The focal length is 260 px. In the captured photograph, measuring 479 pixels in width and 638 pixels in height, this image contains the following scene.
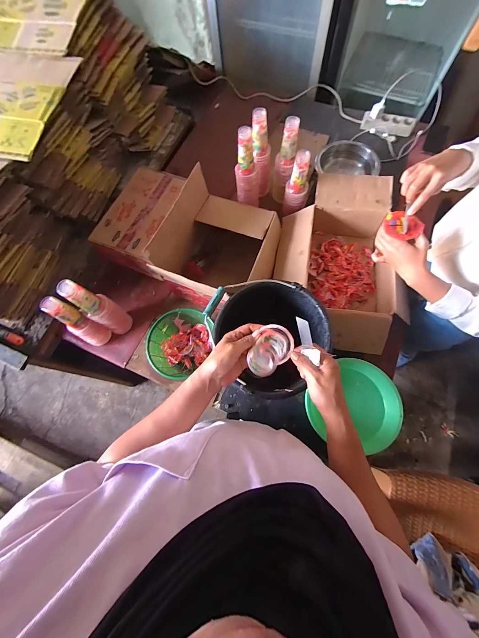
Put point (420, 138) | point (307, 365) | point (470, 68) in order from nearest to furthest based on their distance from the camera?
point (307, 365) → point (420, 138) → point (470, 68)

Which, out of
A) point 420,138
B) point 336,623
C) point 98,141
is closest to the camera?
point 336,623

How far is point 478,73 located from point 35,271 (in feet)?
6.407

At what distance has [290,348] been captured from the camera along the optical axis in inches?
17.81

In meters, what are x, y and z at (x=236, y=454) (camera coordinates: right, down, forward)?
(-0.004, 0.155, 0.292)

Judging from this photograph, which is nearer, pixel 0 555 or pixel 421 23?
pixel 0 555

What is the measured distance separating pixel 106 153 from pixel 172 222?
468 mm

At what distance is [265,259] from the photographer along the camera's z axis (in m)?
0.807

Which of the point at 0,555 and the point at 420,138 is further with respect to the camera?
the point at 420,138

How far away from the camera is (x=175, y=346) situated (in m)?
0.793

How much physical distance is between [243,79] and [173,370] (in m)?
1.424

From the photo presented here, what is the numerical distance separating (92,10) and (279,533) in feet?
4.488

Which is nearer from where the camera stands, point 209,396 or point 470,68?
point 209,396

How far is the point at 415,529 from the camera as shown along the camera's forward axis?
0.953 metres

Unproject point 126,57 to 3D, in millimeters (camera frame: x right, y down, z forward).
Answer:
(-385, -887, 868)

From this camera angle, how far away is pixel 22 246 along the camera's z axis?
72.1 centimetres

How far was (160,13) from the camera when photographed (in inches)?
57.92

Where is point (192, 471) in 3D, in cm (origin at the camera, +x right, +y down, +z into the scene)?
(-4.9, 15.7, 26.2)

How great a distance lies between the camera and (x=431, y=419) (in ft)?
4.316

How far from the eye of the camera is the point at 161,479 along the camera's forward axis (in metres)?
0.248

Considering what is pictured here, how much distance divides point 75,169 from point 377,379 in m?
1.109

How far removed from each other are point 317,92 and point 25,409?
2.214 metres

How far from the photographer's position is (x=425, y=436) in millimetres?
1315
